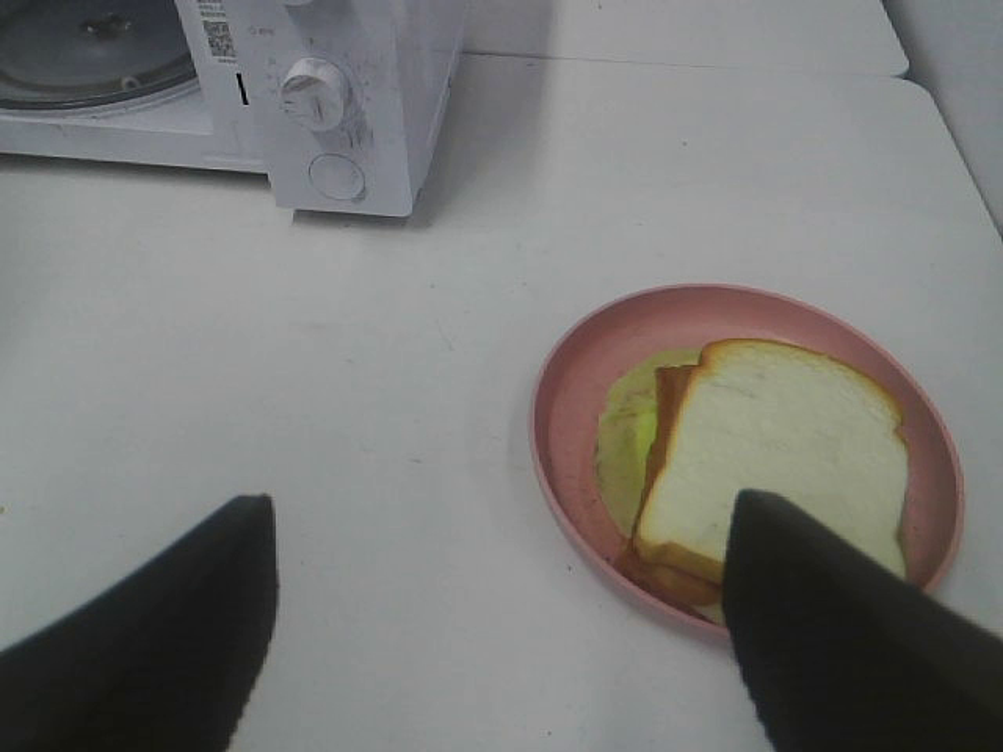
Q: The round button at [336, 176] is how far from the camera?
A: Estimated at 49.9cm.
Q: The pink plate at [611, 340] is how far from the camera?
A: Estimated at 44.9cm.
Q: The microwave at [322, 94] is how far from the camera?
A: Estimated at 43.7cm.
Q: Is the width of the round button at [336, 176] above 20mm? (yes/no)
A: Yes
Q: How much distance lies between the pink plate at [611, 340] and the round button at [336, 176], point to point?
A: It's about 20.5cm.
